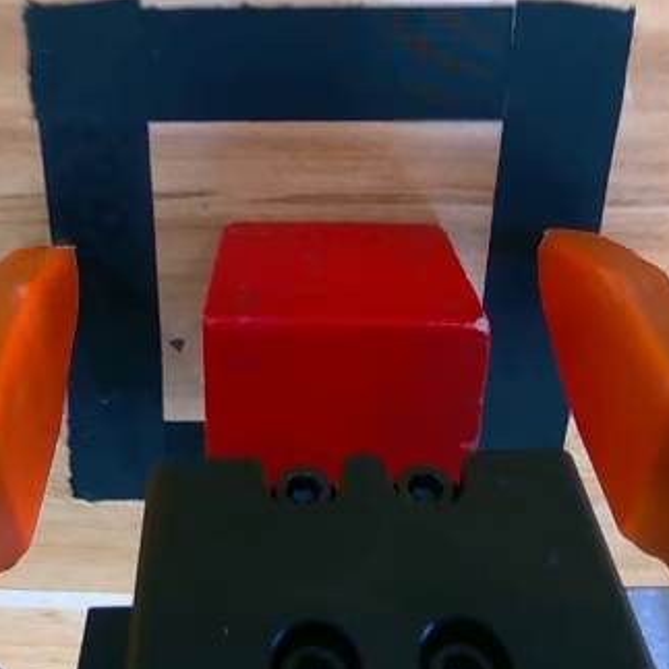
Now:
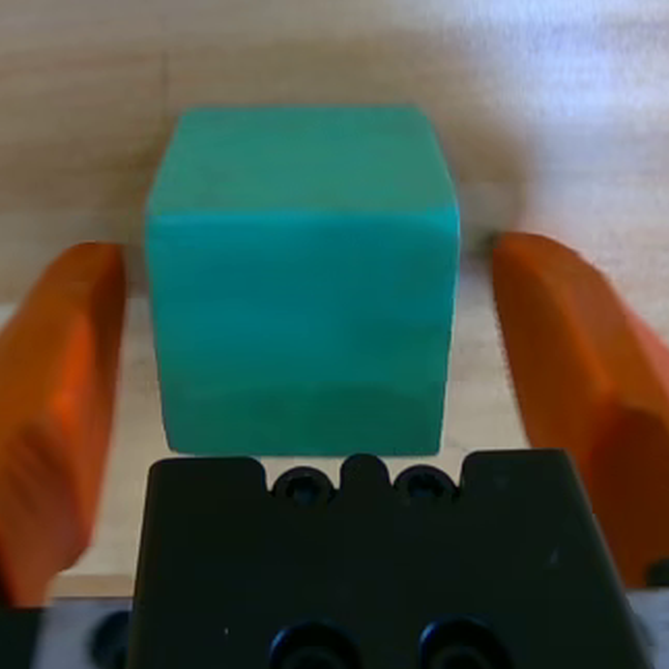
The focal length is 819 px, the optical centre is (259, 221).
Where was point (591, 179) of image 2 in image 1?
out of view
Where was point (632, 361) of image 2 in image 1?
on the gripper
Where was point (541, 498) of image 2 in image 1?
on the gripper
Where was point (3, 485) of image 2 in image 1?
on the gripper
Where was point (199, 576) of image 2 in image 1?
on the gripper
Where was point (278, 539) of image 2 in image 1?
on the gripper
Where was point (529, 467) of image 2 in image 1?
on the gripper
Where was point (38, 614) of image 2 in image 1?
on the gripper
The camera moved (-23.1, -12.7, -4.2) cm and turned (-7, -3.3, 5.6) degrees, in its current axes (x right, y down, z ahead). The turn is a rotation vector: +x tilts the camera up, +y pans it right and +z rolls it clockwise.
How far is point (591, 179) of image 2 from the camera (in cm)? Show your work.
Match in image 1: out of view, so can't triangulate
Depth ≈ 14.2 cm
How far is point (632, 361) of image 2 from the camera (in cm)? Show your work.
Match in image 1: it moves with the camera, so can't triangulate
Depth ≈ 10.5 cm
